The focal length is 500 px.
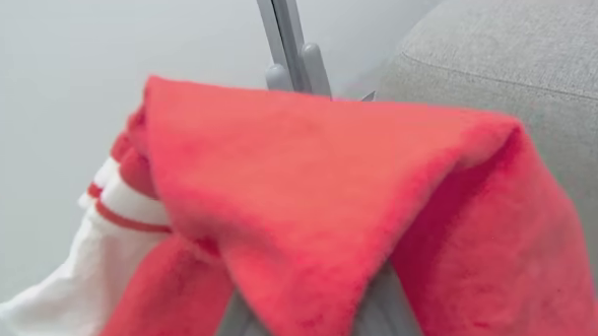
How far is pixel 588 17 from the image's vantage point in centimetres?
40.5

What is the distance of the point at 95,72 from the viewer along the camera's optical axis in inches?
21.93

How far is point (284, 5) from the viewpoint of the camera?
0.724 metres

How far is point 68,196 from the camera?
575 mm

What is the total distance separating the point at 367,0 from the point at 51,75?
0.533 meters

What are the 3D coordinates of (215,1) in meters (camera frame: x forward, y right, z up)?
(0.639, -0.106, 0.214)

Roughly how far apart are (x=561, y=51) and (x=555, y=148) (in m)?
0.083

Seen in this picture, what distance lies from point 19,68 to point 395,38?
2.166 ft

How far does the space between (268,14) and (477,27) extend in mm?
340

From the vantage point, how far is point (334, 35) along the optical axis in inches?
32.31

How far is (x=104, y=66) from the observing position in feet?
1.836

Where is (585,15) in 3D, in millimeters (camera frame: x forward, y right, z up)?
(409, 248, 132)

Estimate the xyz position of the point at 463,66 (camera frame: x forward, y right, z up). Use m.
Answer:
(0.443, 0.150, 0.093)

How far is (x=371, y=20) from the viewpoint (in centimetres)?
87.5

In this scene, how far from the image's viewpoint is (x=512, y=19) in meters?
0.446

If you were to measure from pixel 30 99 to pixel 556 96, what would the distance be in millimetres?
496

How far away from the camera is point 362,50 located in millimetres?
885
